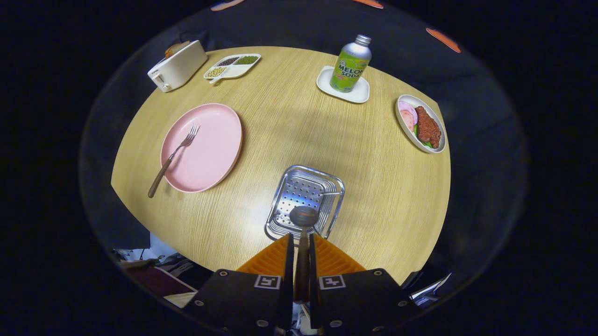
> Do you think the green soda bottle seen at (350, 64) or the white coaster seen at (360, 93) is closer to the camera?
green soda bottle
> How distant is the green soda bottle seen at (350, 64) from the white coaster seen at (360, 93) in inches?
4.6
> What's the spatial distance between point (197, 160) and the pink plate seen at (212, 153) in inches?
1.6
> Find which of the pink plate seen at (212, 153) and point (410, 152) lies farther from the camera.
point (410, 152)
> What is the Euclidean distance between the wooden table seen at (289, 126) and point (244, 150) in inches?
4.0
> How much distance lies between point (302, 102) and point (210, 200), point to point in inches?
11.7
